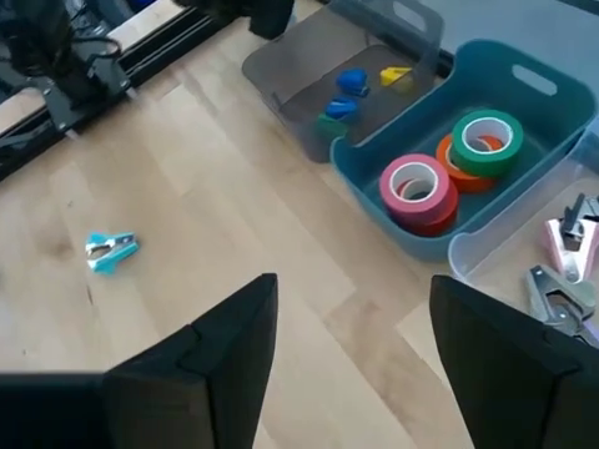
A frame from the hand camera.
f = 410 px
Of the surface at (549, 49) and the teal bin at (547, 115), the one farther from the camera is the surface at (549, 49).
The surface at (86, 125) sits 62.5cm from the camera.
The camera sees the surface at (49, 284) at a depth of 49.4cm.
Along the camera's viewing axis, the surface at (134, 139) is 58.0cm out.
From the surface at (523, 120) to the teal bin at (547, 115) it is 2.8cm.
Straight-line distance, the surface at (312, 140) to the surface at (549, 49): 145.8cm.
In camera coordinates, the surface at (523, 120) has a depth of 39.4cm.
